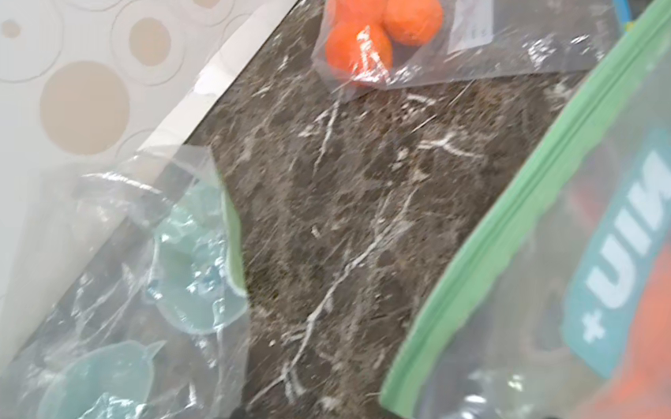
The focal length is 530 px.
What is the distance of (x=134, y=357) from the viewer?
1.439ft

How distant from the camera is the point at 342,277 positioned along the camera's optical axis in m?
0.47

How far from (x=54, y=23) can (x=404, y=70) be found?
39.1 cm

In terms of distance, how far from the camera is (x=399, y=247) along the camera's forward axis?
459 millimetres

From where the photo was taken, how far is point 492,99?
1.648 ft

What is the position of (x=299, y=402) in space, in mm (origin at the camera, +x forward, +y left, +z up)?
(425, 24, -133)

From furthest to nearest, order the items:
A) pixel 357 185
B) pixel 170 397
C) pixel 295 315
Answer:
1. pixel 357 185
2. pixel 295 315
3. pixel 170 397

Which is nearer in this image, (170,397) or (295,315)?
(170,397)

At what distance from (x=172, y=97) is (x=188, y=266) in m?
0.36

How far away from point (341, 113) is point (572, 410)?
41.5cm

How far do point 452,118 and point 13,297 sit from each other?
1.343 ft

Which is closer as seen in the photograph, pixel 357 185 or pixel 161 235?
pixel 161 235

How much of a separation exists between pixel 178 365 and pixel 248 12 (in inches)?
20.60

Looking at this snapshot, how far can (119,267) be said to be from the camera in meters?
0.45

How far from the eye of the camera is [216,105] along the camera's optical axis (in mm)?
723

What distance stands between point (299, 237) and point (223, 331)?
4.30 inches

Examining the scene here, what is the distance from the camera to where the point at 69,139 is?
0.65m

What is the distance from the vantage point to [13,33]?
57.7 centimetres

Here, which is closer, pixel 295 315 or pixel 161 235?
pixel 161 235

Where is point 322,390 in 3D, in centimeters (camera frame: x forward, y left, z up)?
(42.0, 0.7, -12.4)

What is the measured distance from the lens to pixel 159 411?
43.0cm

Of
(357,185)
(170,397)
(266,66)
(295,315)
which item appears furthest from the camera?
(266,66)

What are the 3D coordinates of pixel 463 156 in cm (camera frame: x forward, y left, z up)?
(48.0, -12.0, 4.7)
